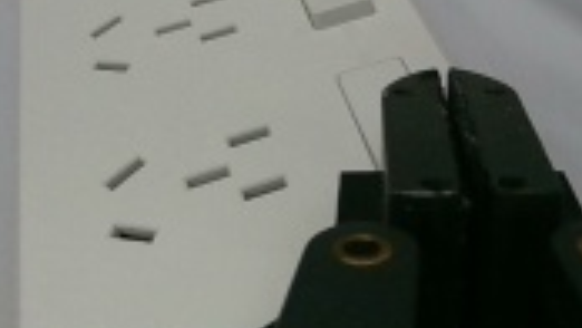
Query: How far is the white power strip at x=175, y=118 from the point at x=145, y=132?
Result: 0.006 meters
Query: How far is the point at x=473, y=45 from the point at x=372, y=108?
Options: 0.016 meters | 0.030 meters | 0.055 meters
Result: 0.055 meters
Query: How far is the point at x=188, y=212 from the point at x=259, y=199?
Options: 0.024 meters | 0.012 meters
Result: 0.012 meters
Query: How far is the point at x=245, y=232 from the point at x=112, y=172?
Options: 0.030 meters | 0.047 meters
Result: 0.030 meters
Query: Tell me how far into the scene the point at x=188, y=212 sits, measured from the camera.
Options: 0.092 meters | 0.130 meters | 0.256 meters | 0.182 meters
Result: 0.130 meters
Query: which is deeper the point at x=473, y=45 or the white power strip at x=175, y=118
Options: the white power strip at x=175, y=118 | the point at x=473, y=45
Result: the point at x=473, y=45
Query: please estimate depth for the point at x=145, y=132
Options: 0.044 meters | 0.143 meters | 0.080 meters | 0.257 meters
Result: 0.143 meters
